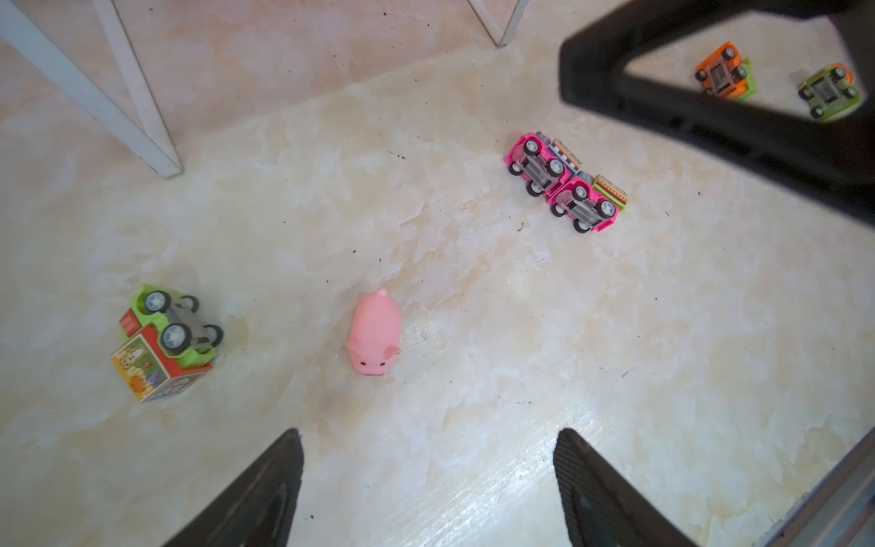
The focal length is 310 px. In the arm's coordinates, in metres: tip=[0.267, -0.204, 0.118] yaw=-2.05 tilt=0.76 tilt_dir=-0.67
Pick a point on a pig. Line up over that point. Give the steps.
Pig: at (375, 335)
Where the gripper would land: (402, 399)
Gap right in the image ≈ -0.018 m
Gap up in the image ≈ 0.035 m
Image right, in the arm's axes = (cos(yaw), sin(yaw)) = (cos(-2.05), sin(-2.05)) = (-0.461, -0.887)
Image up, in the arm's axes = (-sin(yaw), cos(yaw)) = (0.887, -0.461)
Move = gap right × image right + gap up × image up = -0.018 × (-0.461, -0.887) + 0.035 × (0.887, -0.461) = (0.039, 0.000) m
New position = tip + move = (0.267, -0.204) + (0.039, 0.000) = (0.306, -0.204) m
Length of the move = √(0.039² + 0.000²) = 0.039 m
Already lined up (within 0.02 m)? 0.039 ≥ 0.02, so no
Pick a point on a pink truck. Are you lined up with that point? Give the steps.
Pink truck: at (584, 196)
Where the gripper would land: (402, 399)
Gap right in the image ≈ 0.129 m
Gap up in the image ≈ 0.130 m
Image right, in the arm's axes = (cos(yaw), sin(yaw)) = (cos(-2.05), sin(-2.05)) = (-0.461, -0.887)
Image up, in the arm's axes = (-sin(yaw), cos(yaw)) = (0.887, -0.461)
Move = gap right × image right + gap up × image up = 0.129 × (-0.461, -0.887) + 0.130 × (0.887, -0.461) = (0.056, -0.174) m
New position = tip + move = (0.267, -0.204) + (0.056, -0.174) = (0.323, -0.378) m
Length of the move = √(0.056² + (-0.174)²) = 0.183 m
Lined up (within 0.02 m)? 0.183 ≥ 0.02, so no
